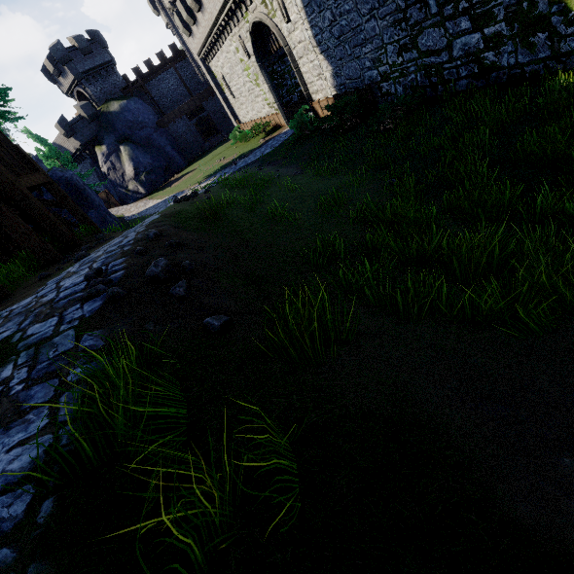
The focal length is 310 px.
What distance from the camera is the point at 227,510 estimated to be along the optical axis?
1.36 m

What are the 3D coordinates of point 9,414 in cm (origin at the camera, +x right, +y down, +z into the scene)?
(-210, 96, 233)

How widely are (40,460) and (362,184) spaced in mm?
8663

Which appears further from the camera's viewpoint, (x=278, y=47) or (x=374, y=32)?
(x=278, y=47)

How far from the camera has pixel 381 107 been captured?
39.3ft

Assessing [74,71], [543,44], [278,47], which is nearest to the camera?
[543,44]

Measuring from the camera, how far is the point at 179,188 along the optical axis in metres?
28.4

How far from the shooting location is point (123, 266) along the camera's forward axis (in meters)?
4.08

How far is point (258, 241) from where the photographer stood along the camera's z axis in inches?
212

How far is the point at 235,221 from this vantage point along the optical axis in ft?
20.7

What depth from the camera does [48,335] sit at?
3136 mm

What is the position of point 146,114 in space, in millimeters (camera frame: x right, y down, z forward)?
(-17408, -21380, 37643)

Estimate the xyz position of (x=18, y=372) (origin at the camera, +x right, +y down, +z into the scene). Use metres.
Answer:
(-2.40, 0.76, 2.75)

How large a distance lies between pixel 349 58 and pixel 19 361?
56.9ft

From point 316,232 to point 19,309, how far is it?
466cm

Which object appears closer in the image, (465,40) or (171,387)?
(171,387)

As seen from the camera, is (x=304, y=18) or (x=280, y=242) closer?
(x=280, y=242)

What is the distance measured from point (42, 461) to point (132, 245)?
3.53m

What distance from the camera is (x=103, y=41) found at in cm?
3675

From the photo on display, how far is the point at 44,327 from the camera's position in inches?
129

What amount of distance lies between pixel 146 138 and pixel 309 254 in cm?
4119

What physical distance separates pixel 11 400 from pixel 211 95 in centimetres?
4521

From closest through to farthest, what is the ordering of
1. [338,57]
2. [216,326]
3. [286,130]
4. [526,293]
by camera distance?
1. [216,326]
2. [526,293]
3. [338,57]
4. [286,130]
